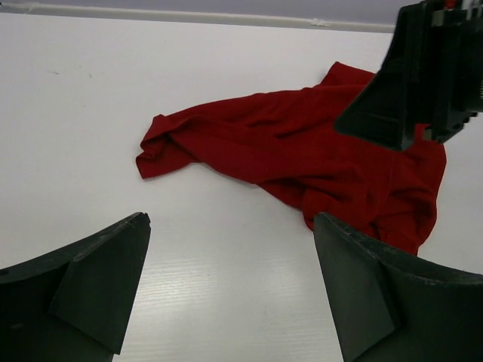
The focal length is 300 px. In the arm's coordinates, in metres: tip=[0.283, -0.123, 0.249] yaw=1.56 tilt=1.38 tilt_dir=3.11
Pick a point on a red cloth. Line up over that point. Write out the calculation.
Red cloth: at (275, 141)
Going straight down, the gripper lands at: (215, 288)
Gap right in the image ≈ 0.081 m
Gap up in the image ≈ 0.210 m
Image right, in the arm's axes = (cos(yaw), sin(yaw)) = (cos(1.56), sin(1.56)) = (0.011, 1.000)
Image up, in the arm's axes = (-sin(yaw), cos(yaw)) = (-1.000, 0.011)
Move = gap right × image right + gap up × image up = 0.081 × (0.011, 1.000) + 0.210 × (-1.000, 0.011) = (-0.209, 0.083) m
Goal = tip + move = (0.283, -0.123) + (-0.209, 0.083) = (0.074, -0.040) m
Length of the move = √((-0.209)² + 0.083²) = 0.225 m
Already lined up (within 0.02 m)? 0.225 ≥ 0.02, so no
